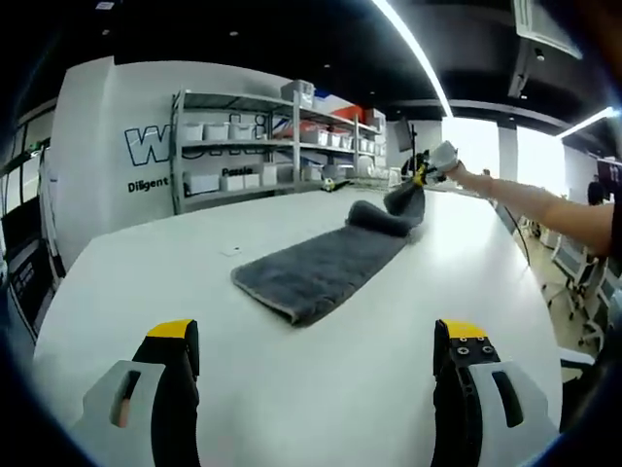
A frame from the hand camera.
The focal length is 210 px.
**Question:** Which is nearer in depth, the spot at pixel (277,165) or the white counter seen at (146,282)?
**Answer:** the white counter seen at (146,282)

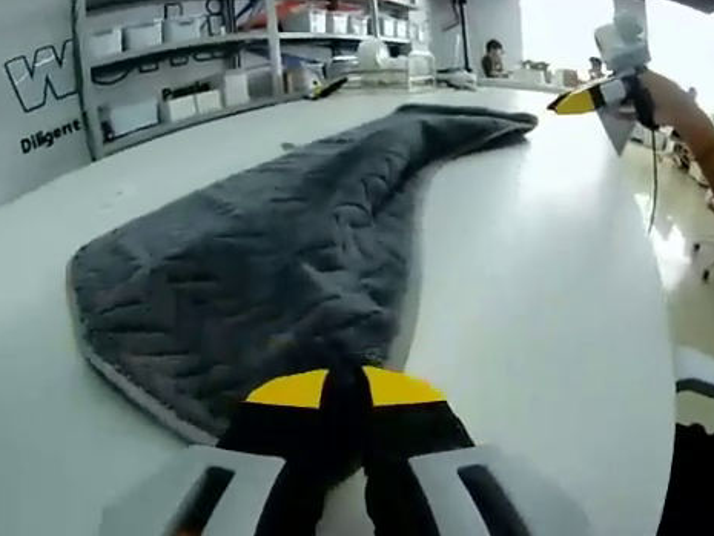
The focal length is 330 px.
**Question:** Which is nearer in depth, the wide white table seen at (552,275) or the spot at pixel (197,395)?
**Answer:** the spot at pixel (197,395)

